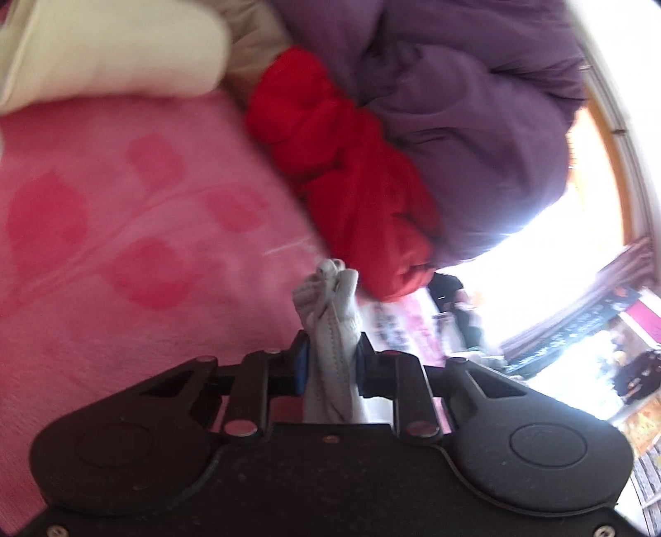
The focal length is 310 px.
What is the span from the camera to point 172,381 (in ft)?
0.26

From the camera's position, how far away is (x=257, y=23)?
0.897 feet

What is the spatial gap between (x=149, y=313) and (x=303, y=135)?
0.848 ft

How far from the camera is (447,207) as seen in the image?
16.81 inches

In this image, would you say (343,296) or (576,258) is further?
(576,258)

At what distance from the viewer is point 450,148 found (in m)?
0.39

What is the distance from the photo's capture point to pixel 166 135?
0.625 feet

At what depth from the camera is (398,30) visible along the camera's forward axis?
0.39 m

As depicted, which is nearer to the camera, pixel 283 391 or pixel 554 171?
pixel 283 391

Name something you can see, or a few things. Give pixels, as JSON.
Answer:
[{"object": "cream pillow", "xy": [108, 54]}]

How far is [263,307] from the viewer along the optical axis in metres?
0.21

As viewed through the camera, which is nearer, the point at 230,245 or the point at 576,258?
the point at 230,245

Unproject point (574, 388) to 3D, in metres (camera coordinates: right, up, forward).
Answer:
(1.725, -0.868, 1.549)

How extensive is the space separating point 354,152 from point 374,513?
379 mm

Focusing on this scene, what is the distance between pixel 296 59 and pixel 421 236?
31.6 centimetres

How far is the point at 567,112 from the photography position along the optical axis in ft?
1.37

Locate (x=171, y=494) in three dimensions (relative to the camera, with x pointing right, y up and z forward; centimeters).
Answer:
(-2.9, -4.1, 3.8)

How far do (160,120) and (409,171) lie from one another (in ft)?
1.12
